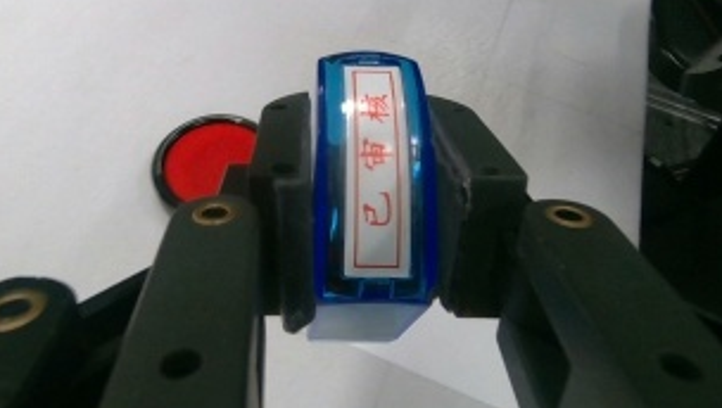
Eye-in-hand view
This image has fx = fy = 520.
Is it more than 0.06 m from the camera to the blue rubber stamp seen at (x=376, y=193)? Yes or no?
Yes
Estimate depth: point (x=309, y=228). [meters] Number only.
0.090
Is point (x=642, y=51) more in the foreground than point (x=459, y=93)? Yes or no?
No
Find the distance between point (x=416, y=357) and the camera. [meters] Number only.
0.241
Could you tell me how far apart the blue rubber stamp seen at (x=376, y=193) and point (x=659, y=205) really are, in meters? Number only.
0.306
